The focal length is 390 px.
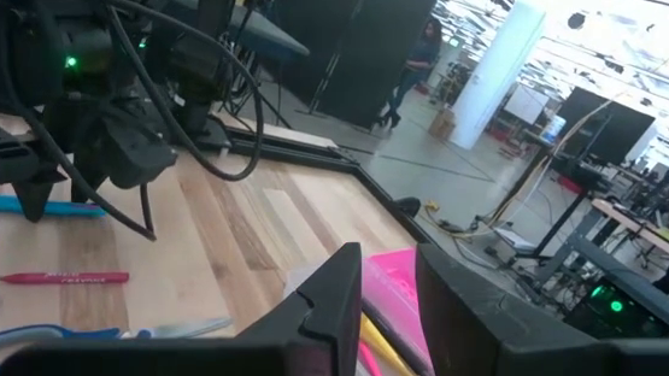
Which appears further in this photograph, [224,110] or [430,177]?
[430,177]

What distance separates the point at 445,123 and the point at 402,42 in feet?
5.121

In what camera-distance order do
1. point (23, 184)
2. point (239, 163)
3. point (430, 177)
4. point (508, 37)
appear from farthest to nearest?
point (508, 37)
point (430, 177)
point (239, 163)
point (23, 184)

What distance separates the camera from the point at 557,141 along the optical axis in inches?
115.07

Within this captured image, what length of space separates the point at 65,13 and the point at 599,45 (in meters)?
5.474

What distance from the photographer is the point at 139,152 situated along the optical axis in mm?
349

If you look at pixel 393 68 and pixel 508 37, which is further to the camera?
pixel 508 37

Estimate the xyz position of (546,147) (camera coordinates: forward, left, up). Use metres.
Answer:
(2.956, -1.648, 0.314)

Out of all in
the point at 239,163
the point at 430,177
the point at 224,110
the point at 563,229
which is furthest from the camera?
the point at 430,177

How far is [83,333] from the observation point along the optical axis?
0.302 meters

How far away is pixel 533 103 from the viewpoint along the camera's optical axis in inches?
191.25

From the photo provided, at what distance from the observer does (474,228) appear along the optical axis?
11.255 ft

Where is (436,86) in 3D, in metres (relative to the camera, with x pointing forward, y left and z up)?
(5.428, -1.438, 1.426)

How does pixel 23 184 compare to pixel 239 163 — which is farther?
pixel 239 163

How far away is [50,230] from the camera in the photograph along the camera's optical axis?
0.376m

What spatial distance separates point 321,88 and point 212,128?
374.3 cm

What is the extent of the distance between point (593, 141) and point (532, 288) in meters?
1.194

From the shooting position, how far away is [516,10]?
474.5 centimetres

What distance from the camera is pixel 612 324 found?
2279mm

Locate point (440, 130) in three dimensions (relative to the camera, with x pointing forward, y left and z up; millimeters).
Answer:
(5398, -1481, 797)

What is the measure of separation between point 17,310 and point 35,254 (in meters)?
0.062

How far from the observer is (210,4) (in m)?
0.529

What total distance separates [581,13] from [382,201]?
506.9cm
